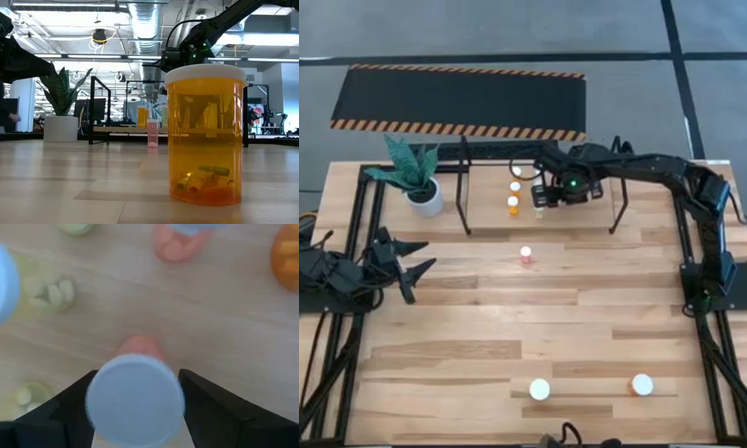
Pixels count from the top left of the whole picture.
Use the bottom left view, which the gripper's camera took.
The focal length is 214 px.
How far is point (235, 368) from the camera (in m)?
0.120
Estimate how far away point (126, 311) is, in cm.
12.3
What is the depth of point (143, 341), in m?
0.120
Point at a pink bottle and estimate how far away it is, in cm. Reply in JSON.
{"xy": [135, 400], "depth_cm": 6.9}
